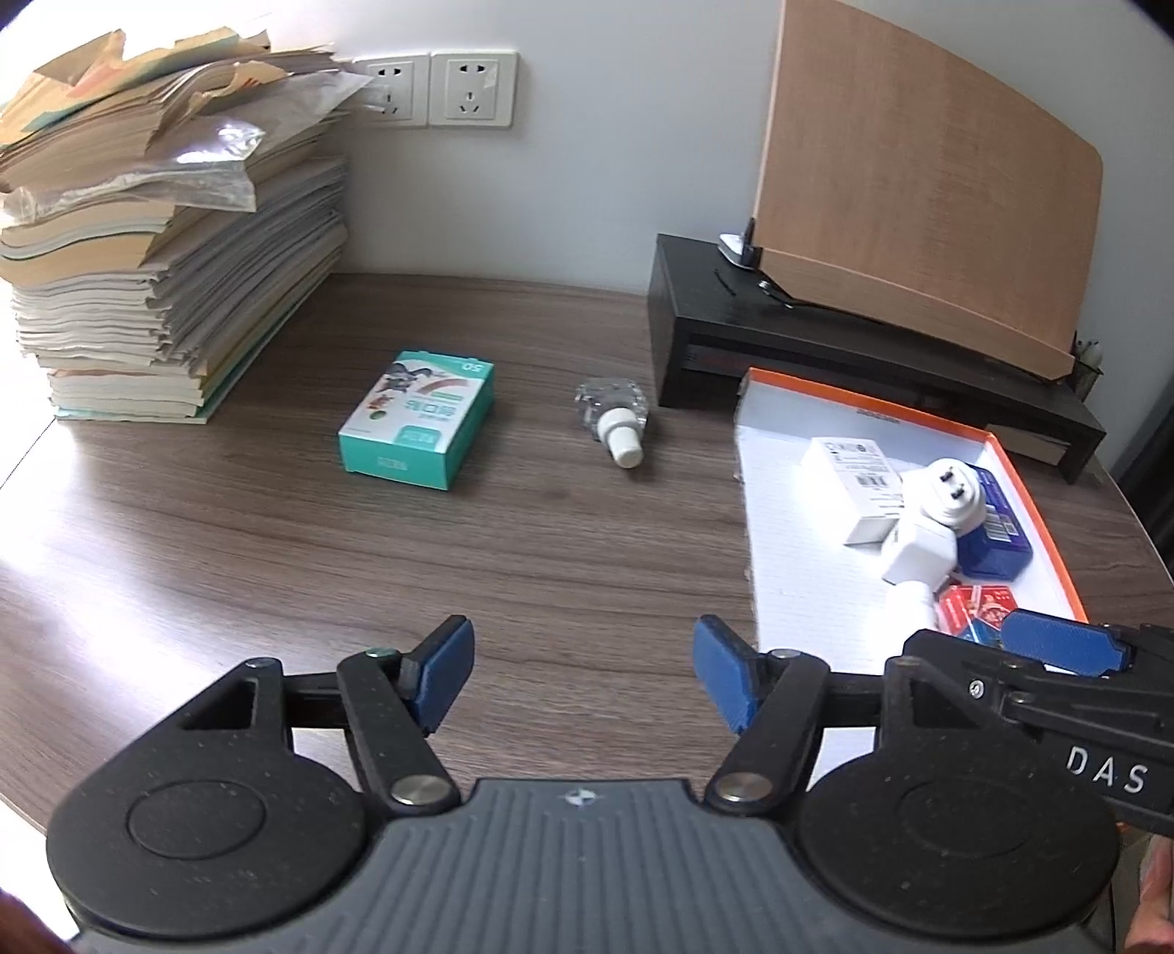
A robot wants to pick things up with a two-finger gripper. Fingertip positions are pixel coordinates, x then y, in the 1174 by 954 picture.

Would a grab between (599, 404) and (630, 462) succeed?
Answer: No

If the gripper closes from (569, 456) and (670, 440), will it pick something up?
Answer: Yes

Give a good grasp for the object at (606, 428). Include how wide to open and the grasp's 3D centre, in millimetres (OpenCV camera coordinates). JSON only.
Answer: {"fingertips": [[572, 437], [661, 426]], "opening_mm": 65, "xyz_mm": [23, -48, 370]}

